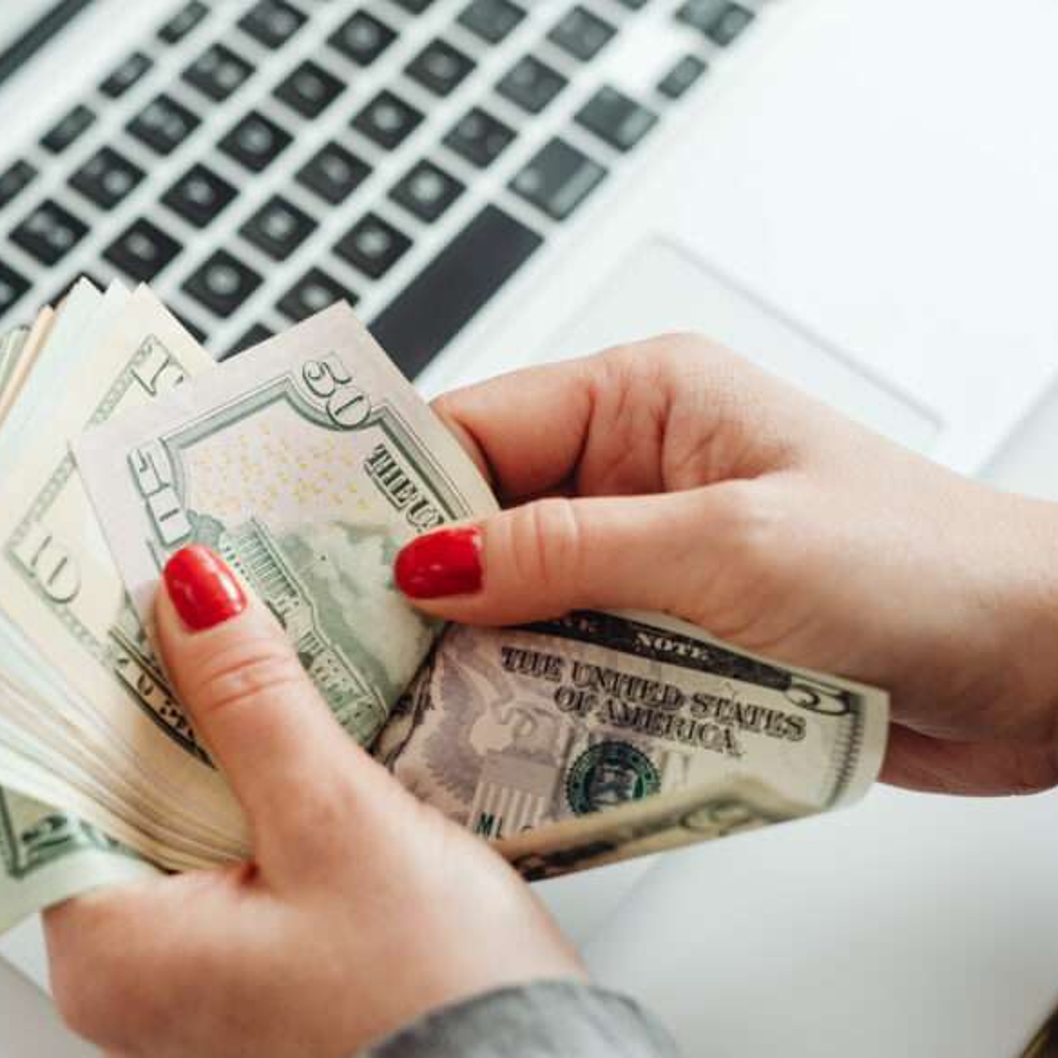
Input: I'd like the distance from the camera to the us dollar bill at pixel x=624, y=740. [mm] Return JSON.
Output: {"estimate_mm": 441}
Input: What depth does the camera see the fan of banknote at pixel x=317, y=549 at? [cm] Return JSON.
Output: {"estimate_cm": 44.7}
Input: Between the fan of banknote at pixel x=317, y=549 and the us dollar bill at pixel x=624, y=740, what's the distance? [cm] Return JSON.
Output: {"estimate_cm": 6.8}
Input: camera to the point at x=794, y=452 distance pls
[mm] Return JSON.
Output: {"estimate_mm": 442}
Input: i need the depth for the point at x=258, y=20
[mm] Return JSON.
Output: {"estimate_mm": 559}
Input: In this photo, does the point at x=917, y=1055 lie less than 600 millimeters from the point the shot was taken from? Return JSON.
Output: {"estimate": true}
